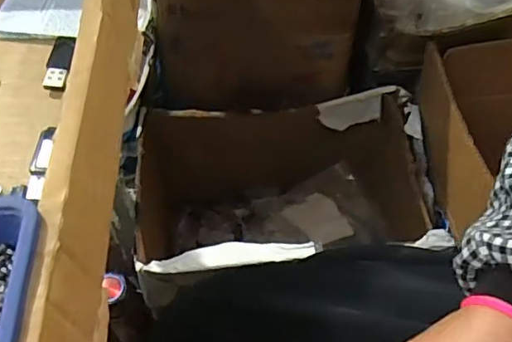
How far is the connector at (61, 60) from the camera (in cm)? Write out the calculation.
Edges: (65, 37), (52, 90)
Physical size: about 3.5 cm
Size in the image = sqrt((65 - 52)^2 + (90 - 37)^2) = 55 px
Focal length: about 530 px
Depth = focal length * physical size / size in the image = 530 * 3.5 / 55 = 33.7 cm
